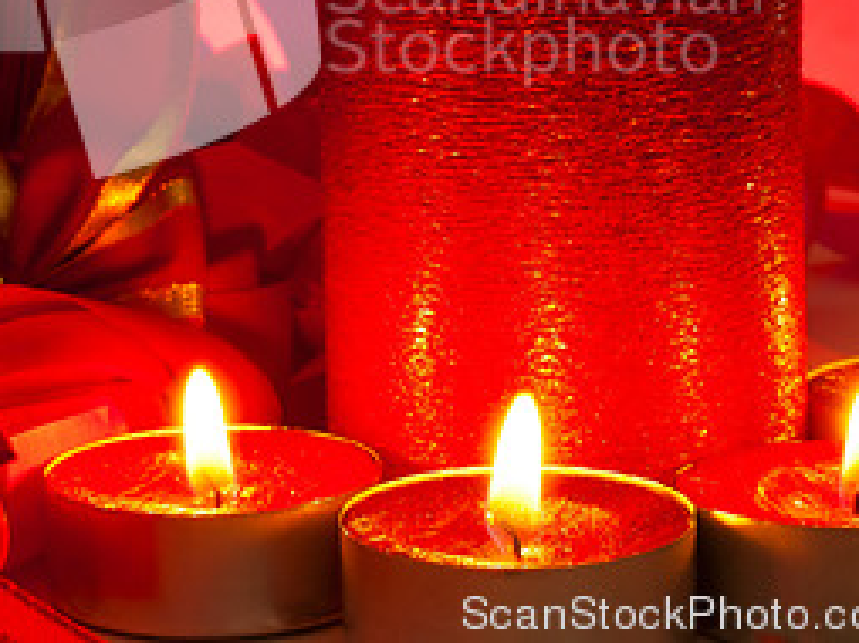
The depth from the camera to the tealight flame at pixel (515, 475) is 48.8cm.
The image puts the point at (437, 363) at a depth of 52.4cm.
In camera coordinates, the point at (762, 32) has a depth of 52.5cm.
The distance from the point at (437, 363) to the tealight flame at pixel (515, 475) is 3.8cm.
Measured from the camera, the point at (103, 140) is 58.1cm away.
